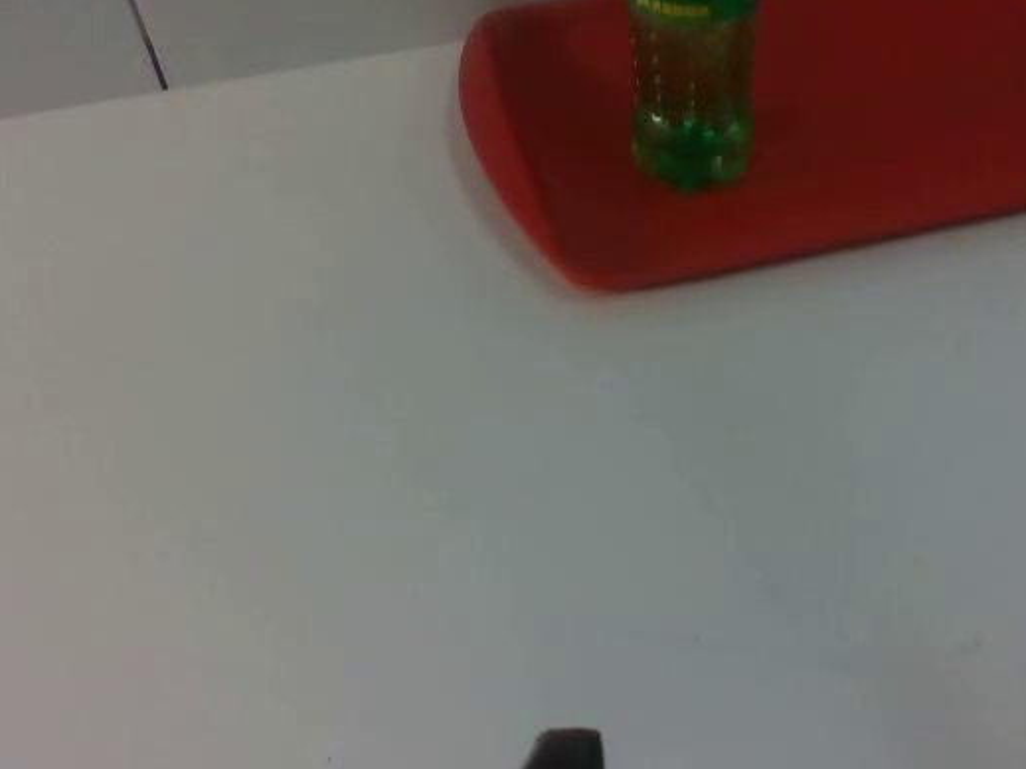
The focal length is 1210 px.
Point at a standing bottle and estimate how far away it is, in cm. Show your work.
Location: (688, 101)
Edges: (633, 86), (752, 86)
Span in the image = 752 - 633 = 119 px
Physical span ≈ 5.8 cm
Distance from the camera = focal length × physical span / span in the image = 1210 × 5.8 / 119 = 59.0 cm
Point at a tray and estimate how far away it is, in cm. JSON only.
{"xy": [926, 161], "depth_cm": 63.4}
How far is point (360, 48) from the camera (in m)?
0.71
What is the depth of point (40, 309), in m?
0.58
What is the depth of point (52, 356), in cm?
56.4
